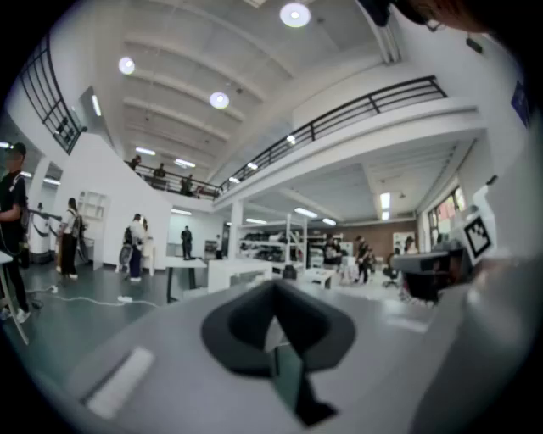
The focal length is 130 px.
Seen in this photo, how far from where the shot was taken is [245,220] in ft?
19.880

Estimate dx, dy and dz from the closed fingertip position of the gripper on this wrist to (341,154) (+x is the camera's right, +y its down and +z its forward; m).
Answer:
(0.990, -0.970, 1.500)

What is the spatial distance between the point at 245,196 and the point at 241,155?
2.577 metres

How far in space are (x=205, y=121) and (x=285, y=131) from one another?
342.5 cm

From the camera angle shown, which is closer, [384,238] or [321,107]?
[321,107]

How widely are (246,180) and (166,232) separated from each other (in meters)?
2.827

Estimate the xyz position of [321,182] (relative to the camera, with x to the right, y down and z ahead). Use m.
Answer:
(1.188, -0.861, 2.955)

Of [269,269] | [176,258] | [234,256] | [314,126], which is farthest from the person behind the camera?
[234,256]

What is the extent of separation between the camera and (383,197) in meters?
2.574

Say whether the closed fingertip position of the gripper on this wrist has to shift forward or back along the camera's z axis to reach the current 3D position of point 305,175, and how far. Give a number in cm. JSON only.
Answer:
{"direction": "forward", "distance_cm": 204.9}

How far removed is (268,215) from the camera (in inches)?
221.64

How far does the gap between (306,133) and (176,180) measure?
523.4 centimetres

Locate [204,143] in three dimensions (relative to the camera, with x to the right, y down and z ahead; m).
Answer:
(-3.298, -3.575, 5.209)

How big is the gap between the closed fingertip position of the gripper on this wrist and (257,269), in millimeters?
860

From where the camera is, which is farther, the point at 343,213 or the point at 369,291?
the point at 343,213

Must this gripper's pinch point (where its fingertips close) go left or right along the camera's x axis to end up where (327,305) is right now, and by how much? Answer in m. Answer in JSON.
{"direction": "right", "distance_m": 0.023}

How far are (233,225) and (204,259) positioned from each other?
3231mm

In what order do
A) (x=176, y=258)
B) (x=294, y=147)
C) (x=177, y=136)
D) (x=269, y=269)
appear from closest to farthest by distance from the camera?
(x=269, y=269)
(x=176, y=258)
(x=294, y=147)
(x=177, y=136)

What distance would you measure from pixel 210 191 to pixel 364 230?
300.21 inches

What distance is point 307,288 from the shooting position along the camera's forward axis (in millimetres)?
83

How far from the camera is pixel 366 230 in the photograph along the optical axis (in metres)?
5.428

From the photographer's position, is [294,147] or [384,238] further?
[384,238]

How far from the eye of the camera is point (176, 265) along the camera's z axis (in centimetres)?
150.6

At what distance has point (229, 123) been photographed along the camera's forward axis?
14.615ft

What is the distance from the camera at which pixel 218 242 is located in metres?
5.754

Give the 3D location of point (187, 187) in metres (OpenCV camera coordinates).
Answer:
(-3.616, -1.284, 4.801)

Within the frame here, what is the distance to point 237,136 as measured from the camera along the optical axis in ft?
15.081
